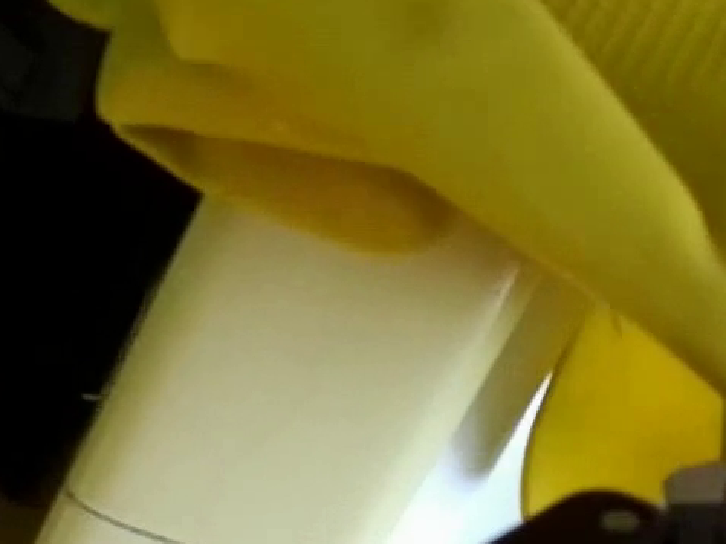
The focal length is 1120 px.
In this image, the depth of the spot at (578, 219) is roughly 14.0 cm.
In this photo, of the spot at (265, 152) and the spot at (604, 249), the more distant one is the spot at (265, 152).
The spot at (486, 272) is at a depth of 18.5 cm.
